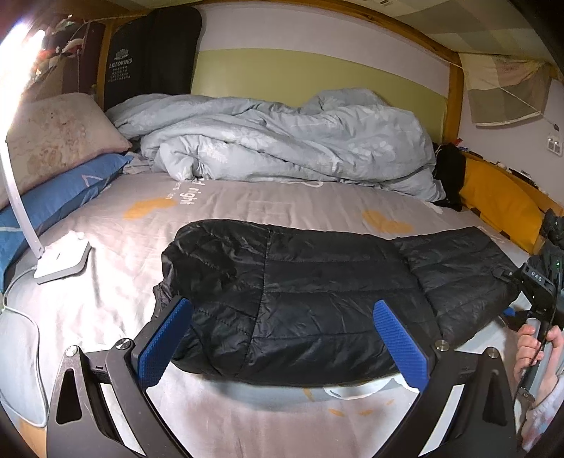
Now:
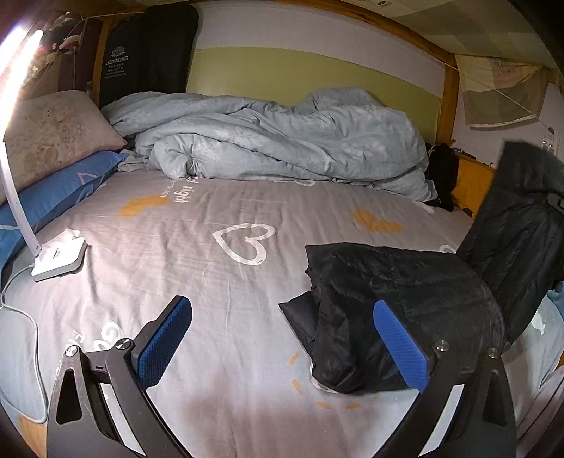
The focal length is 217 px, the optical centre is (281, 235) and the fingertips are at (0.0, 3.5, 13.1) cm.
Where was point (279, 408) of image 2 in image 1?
[288, 416]
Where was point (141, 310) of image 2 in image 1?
[144, 313]
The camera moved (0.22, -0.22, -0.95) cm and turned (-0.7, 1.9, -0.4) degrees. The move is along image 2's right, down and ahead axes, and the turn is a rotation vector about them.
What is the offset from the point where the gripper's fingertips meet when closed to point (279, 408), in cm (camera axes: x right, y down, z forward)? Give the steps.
In image 1: (288, 416)
Lens distortion: too large to triangulate
Depth ≈ 15.5 cm
Right of the camera ≈ -0.2 cm
Down from the camera ≈ 16.2 cm
Offset = (right, down, depth) - fingertips = (-0.2, 16.2, 15.5) - (0.0, 3.5, 13.1) = (-0.2, 12.7, 2.4) cm
Between the fingers? no
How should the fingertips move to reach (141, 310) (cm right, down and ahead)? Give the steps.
In image 1: (144, 313)
Lens distortion: too large to triangulate
Depth ≈ 21.9 cm
Right of the camera ≈ -17.6 cm
Down from the camera ≈ 9.4 cm
Offset = (right, down, depth) - fingertips = (-17.6, 9.4, 21.9) - (0.0, 3.5, 13.1) = (-17.6, 5.9, 8.8) cm
Between the fingers? no
